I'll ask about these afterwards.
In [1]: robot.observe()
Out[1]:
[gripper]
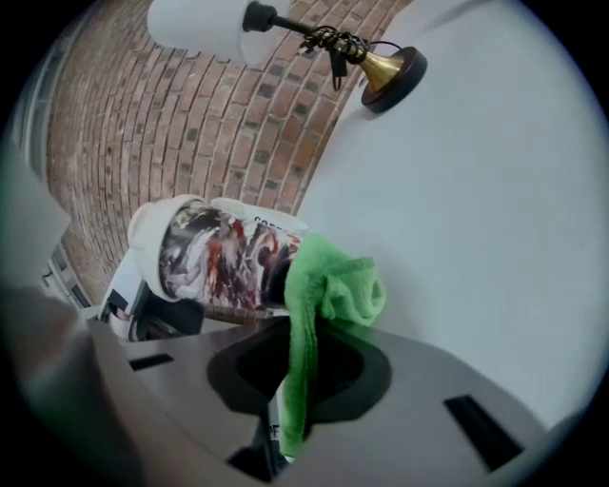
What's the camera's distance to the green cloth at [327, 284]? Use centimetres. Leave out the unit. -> 10.1
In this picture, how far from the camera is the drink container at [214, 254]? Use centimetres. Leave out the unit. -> 7.9
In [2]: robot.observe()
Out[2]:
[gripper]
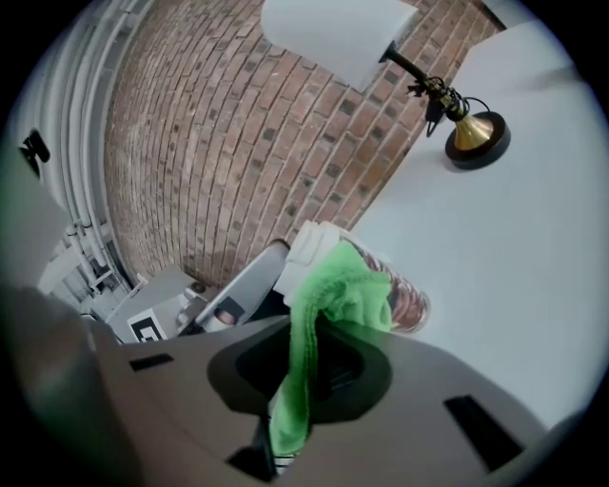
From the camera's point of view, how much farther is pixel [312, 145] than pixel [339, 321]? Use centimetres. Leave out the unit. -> 30.0
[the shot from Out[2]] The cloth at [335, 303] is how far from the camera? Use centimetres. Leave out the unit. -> 9.7
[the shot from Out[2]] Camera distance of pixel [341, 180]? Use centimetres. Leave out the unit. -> 43.8
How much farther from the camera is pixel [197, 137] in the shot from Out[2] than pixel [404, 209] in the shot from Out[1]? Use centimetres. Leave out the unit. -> 26.4
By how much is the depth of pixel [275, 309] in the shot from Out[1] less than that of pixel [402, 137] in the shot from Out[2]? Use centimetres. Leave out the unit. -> 22.8
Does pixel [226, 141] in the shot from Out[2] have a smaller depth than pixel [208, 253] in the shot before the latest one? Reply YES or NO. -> NO
